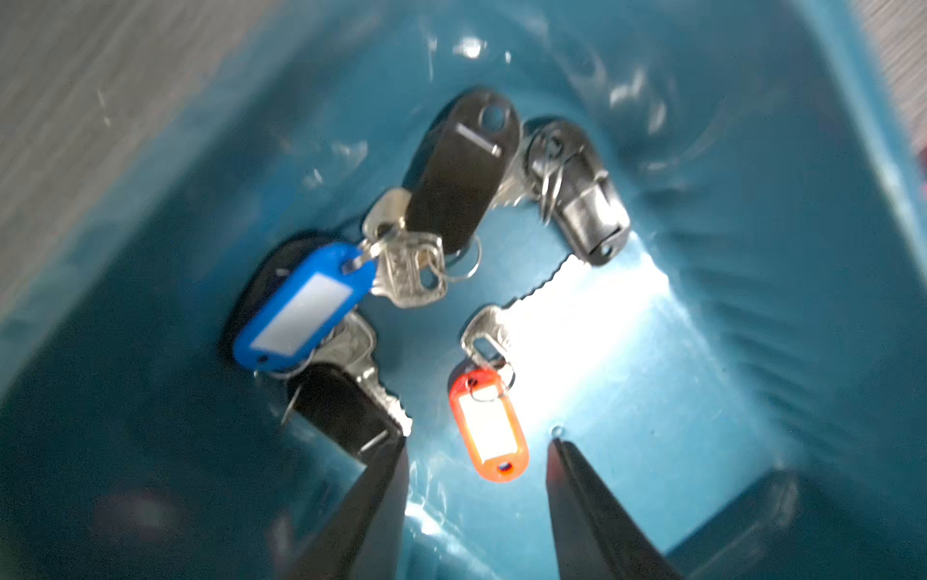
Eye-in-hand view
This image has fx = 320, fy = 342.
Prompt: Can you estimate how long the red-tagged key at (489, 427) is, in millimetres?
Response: 47 mm

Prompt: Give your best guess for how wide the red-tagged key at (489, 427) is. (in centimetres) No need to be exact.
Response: 2 cm

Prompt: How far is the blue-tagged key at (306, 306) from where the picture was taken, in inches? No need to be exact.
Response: 4 in

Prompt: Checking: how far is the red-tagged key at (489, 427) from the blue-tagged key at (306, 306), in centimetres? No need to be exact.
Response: 7 cm

